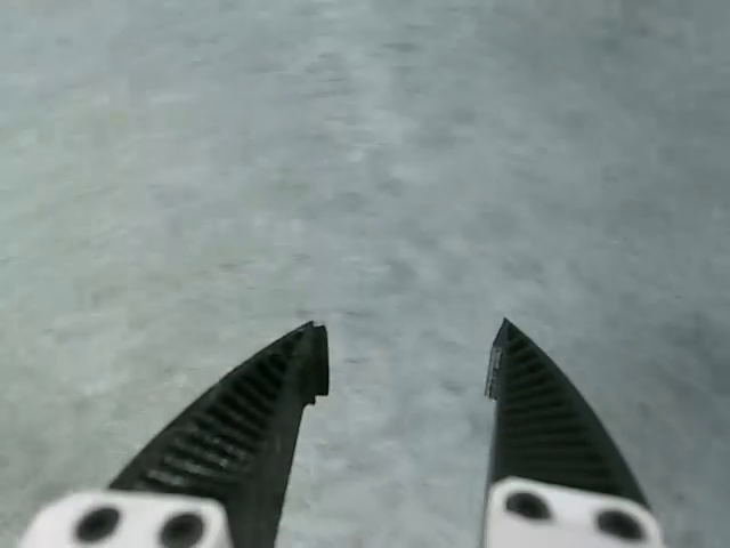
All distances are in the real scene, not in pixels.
Give me the direct distance from point (698, 448) to point (479, 228). Answer in a sentence.
The vector from point (698, 448) to point (479, 228) has a length of 15 cm.
How far is point (606, 279) away from point (100, 159)? Answer in a sentence.
distance from point (606, 279) to point (100, 159) is roughly 27 cm
How far is point (129, 394) from point (446, 192)? Answer in a sentence.
distance from point (129, 394) to point (446, 192) is roughly 22 cm
Tell me the distance from the camera to point (129, 394). Answer in a sentence.
Point (129, 394) lies at roughly 31 cm from the camera.
How far away from the viewer does point (606, 279) sit? Answer in a sentence.
Point (606, 279) is at a depth of 25 cm.
What depth would a depth sensor at the camera report for point (698, 448)? Answer in a sentence.
In this image, the depth of point (698, 448) is roughly 25 cm.
nearer the camera? point (100, 159) or point (540, 174)
Answer in a sentence.
Between point (100, 159) and point (540, 174), the one closer to the camera is point (540, 174).
How far from the camera would you say point (479, 228) is? Answer in a sentence.
Point (479, 228) has a depth from the camera of 26 cm.
